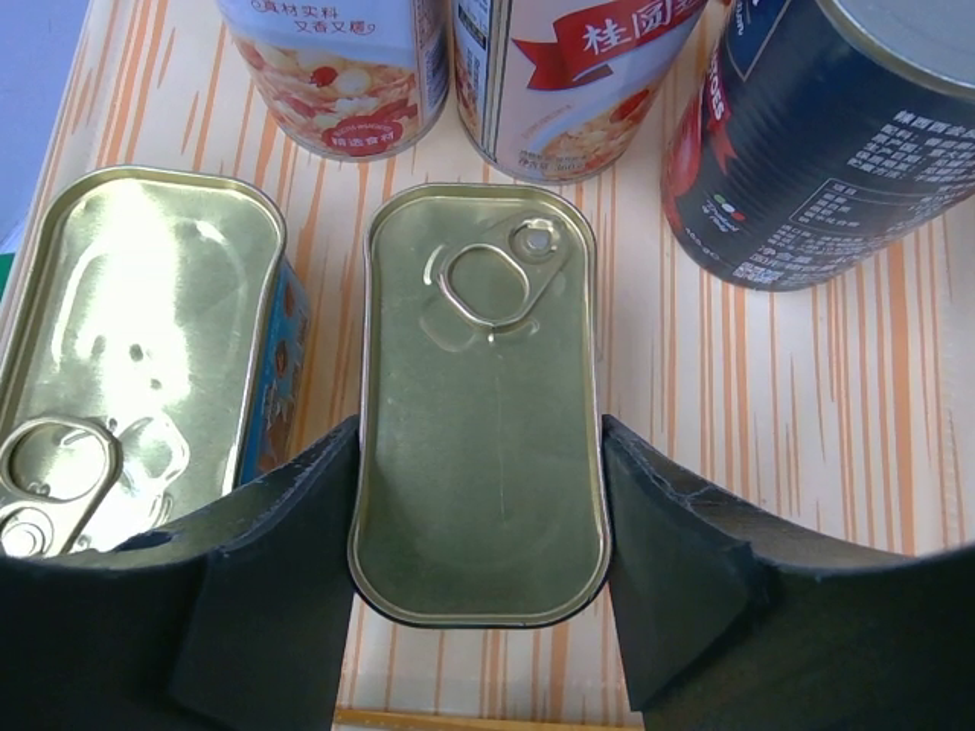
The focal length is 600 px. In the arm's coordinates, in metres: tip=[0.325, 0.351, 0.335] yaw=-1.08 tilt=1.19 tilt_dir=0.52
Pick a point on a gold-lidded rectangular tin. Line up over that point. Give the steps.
Gold-lidded rectangular tin: pixel (482, 524)
Where the gripper would land: (480, 434)
Offset right in the image ~ 0.002 m
Offset up in the image ~ -0.024 m
Image right, in the arm's axes = (cos(yaw), sin(yaw)) = (cos(-1.08), sin(-1.08)) = (0.471, -0.882)
Image up, in the arm's axes = (-sin(yaw), cos(yaw)) = (0.882, 0.471)
Move = offset right * image right + offset up * image up = 0.002 * (0.471, -0.882) + (-0.024) * (0.882, 0.471) = (-0.020, -0.013) m
Goal = tip + move = (0.325, 0.351) + (-0.020, -0.013) = (0.305, 0.338) m
Distance to move = sqrt((-0.020)**2 + (-0.013)**2) = 0.024 m
Already lined up (within 0.02 m)? 0.024 >= 0.02, so no
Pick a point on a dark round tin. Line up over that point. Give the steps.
Dark round tin: pixel (824, 140)
Where the gripper would land: (480, 434)
Offset right in the image ~ 0.071 m
Offset up in the image ~ 0.047 m
Image right, in the arm's axes = (cos(yaw), sin(yaw)) = (cos(-1.08), sin(-1.08)) = (0.471, -0.882)
Image up, in the arm's axes = (-sin(yaw), cos(yaw)) = (0.882, 0.471)
Move = offset right * image right + offset up * image up = 0.071 * (0.471, -0.882) + 0.047 * (0.882, 0.471) = (0.075, -0.040) m
Goal = tip + move = (0.325, 0.351) + (0.075, -0.040) = (0.400, 0.311) m
Distance to move = sqrt(0.075**2 + (-0.040)**2) = 0.085 m
Already lined up (within 0.02 m)? 0.085 >= 0.02, so no
